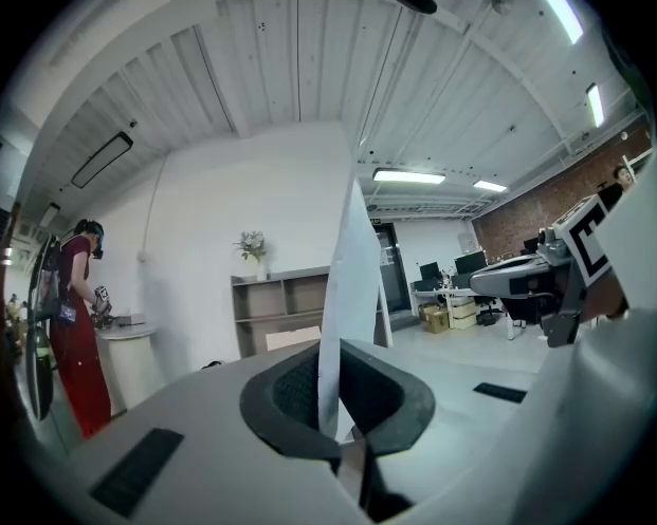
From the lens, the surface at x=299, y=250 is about 1.13 meters away.
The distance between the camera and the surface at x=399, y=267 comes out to 4.23 meters.
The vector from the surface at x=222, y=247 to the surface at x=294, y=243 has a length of 0.55 meters.
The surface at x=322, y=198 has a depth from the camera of 1.23 meters.
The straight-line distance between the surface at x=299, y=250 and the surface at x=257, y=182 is 0.72 meters.
